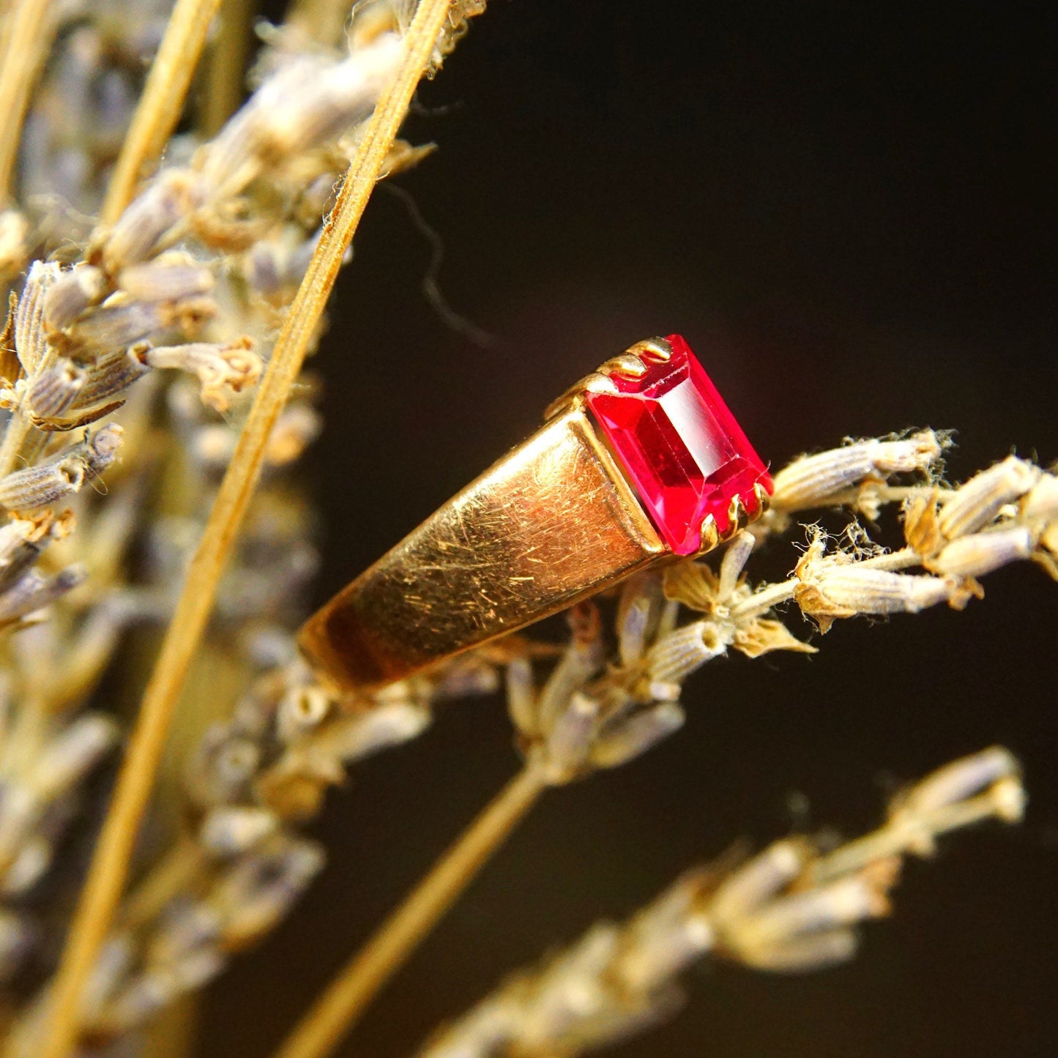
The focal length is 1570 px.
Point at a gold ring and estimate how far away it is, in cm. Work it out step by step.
Location: (553, 518)
Edge pixels: (318, 665), (728, 411)
Apparent size = sqrt((728 - 318)**2 + (665 - 411)**2) = 482 px
Real size ~ 2.0 cm
Distance from the camera = focal length * real size / apparent size = 1570 * 2.0 / 482 = 6.5 cm
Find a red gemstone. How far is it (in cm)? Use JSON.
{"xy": [678, 446], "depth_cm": 6.2}
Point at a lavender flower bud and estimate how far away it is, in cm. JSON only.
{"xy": [851, 468], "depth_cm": 6.5}
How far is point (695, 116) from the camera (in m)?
0.09
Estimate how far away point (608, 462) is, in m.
0.06
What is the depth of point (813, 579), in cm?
6.4
